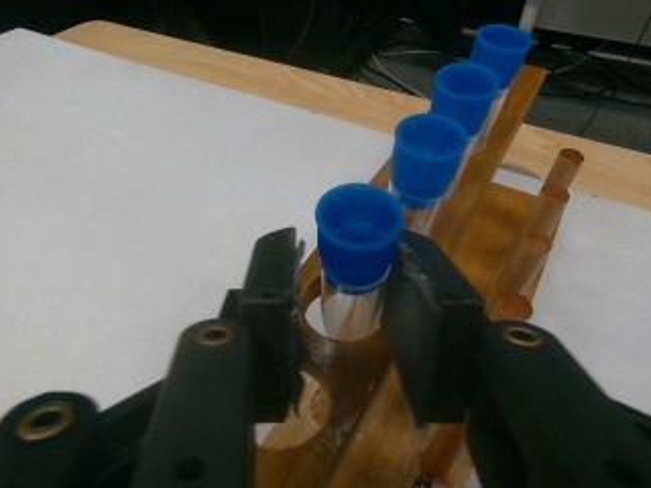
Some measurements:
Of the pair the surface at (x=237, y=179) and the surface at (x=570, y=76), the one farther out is the surface at (x=570, y=76).
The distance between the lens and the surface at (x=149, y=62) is 0.461 m.
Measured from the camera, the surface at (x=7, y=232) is 0.257 m away.
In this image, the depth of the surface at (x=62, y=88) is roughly 0.383 m.
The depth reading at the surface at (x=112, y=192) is 0.284 m.
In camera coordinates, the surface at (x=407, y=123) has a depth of 0.104 m.
